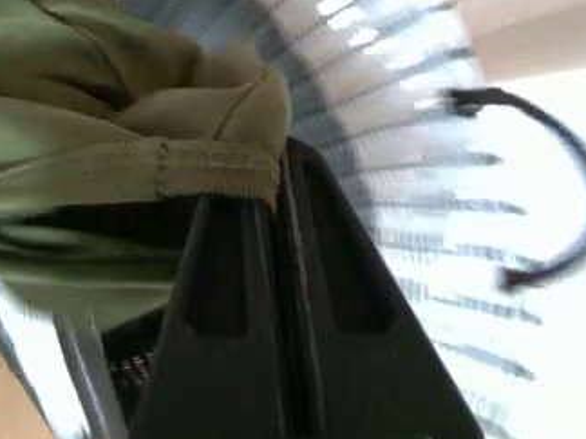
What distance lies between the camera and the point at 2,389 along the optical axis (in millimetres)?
619

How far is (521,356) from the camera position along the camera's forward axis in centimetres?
43.4

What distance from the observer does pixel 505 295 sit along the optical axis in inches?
17.38

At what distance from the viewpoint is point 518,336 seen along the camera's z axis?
0.435 m

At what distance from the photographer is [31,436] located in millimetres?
650
